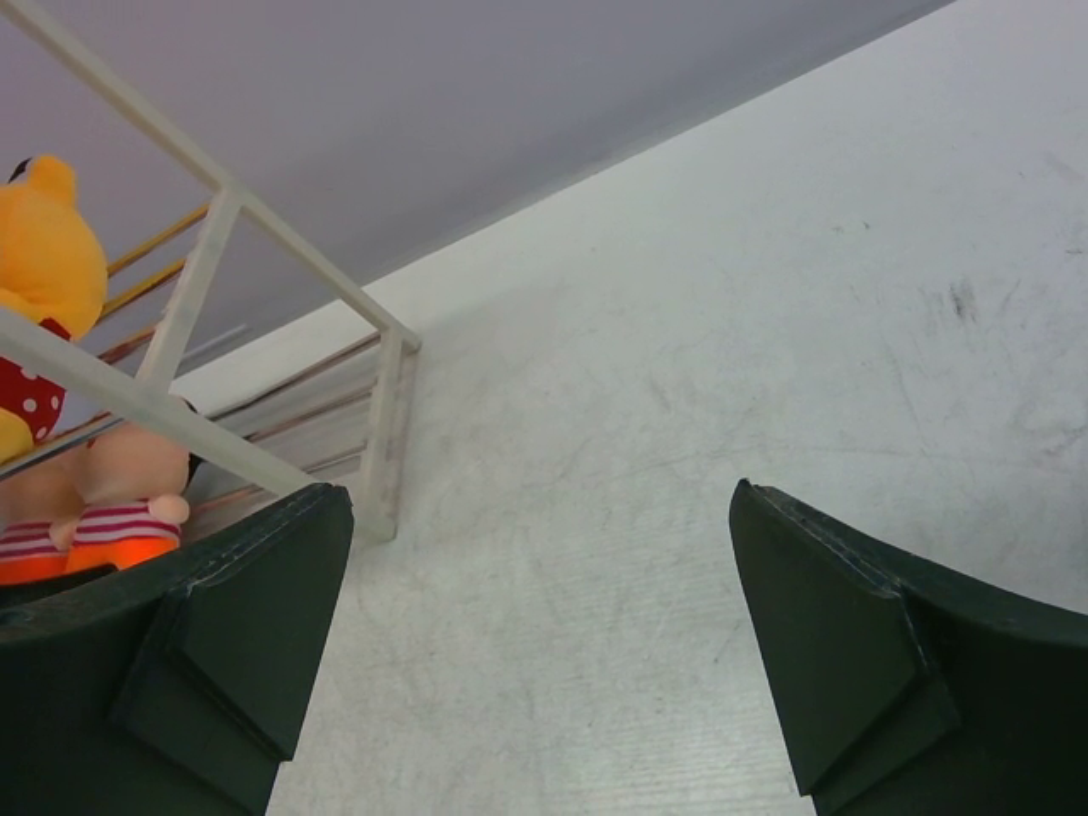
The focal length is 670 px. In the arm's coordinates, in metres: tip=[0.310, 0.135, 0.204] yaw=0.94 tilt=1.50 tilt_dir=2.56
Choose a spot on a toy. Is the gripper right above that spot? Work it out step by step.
Toy: pixel (55, 276)
Going straight down, the gripper lands at: (786, 682)
Offset right in the picture ≈ -0.322 m
Offset up in the picture ≈ 0.222 m
Picture right, in the arm's axes = (cos(yaw), sin(yaw)) = (cos(0.94), sin(0.94)) = (0.590, 0.808)
Picture up, in the arm's axes = (-sin(yaw), cos(yaw)) = (-0.808, 0.590)
Move = offset right × picture right + offset up × picture up = -0.322 × (0.590, 0.808) + 0.222 × (-0.808, 0.590) = (-0.369, -0.129) m
Goal = tip + move = (0.310, 0.135) + (-0.369, -0.129) = (-0.059, 0.006) m
Distance to move = √((-0.369)² + (-0.129)²) = 0.391 m
Lined up (within 0.02 m)? 0.391 ≥ 0.02, so no
